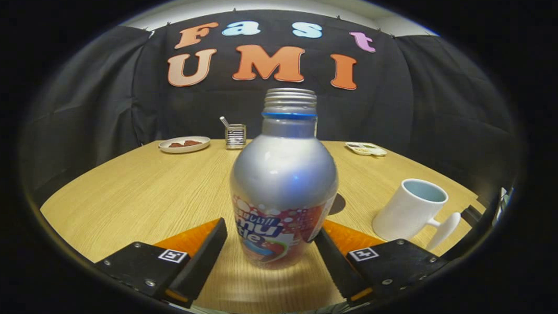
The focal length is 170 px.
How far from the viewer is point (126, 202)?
0.189 metres

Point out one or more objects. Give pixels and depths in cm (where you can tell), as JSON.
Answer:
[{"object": "bottle", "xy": [283, 192], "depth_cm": 8.4}, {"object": "plate", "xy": [184, 143]}, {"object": "white cup", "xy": [411, 209]}]

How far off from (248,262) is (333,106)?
2.498 ft

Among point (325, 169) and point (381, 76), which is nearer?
point (325, 169)

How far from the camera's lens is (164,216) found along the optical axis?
185mm

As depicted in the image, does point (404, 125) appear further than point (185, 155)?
Yes

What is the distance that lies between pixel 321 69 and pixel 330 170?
753mm

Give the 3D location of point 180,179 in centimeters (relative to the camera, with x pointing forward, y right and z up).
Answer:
(30.3, -19.9, -5.3)

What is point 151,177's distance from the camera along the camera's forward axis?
29.3 cm

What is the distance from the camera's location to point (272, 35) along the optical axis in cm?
59.7

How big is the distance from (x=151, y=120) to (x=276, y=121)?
2.962ft

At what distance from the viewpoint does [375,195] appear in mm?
281

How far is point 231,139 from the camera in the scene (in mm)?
558

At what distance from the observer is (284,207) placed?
0.279 feet

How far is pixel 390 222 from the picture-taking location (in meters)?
0.156

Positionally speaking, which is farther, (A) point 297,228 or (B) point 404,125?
(B) point 404,125

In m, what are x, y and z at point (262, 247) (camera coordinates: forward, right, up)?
(0.102, -0.010, -0.071)

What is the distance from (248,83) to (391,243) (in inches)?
30.49
